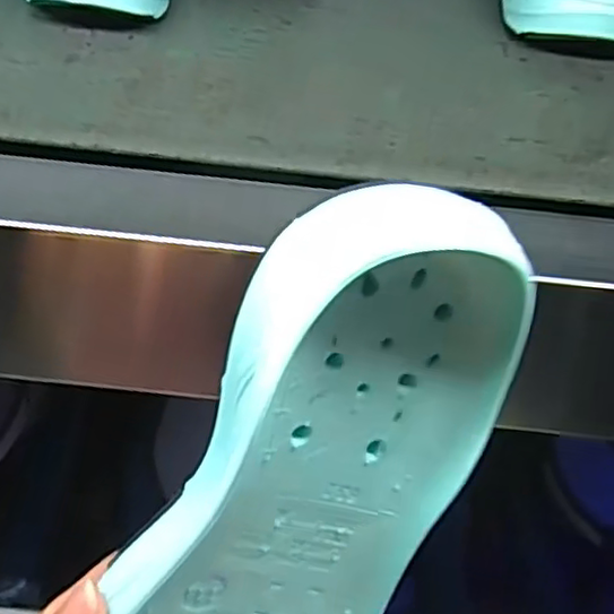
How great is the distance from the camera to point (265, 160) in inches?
12.19

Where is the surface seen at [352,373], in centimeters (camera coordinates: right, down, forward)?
(1.3, 1.9, 20.7)

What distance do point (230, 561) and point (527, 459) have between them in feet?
1.847

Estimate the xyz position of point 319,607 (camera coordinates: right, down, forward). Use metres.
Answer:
(0.004, 0.097, 0.241)

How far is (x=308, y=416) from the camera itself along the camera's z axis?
206 millimetres

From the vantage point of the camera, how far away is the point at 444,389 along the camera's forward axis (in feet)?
0.708

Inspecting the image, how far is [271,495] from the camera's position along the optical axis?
21.3 centimetres

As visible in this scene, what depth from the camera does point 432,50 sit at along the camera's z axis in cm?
40.4

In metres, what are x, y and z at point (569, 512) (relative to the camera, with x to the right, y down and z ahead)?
(0.237, 0.185, 0.682)

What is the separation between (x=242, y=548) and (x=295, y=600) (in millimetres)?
32

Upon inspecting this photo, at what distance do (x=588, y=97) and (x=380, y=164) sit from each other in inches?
5.58

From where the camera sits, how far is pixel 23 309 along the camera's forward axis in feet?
1.840

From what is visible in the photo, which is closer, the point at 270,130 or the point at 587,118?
the point at 270,130

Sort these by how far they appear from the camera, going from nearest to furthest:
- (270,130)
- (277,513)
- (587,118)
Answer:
1. (277,513)
2. (270,130)
3. (587,118)

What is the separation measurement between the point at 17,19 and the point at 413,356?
0.300m

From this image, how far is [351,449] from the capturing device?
8.57 inches

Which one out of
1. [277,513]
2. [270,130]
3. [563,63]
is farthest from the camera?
[563,63]

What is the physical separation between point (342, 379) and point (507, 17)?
1.024 ft

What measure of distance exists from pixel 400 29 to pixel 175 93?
157 mm

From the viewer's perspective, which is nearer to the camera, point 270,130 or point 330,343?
point 330,343

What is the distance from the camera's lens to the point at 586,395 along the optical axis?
2.240 ft

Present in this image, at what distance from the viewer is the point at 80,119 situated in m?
0.315

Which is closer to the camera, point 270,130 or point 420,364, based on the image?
point 420,364
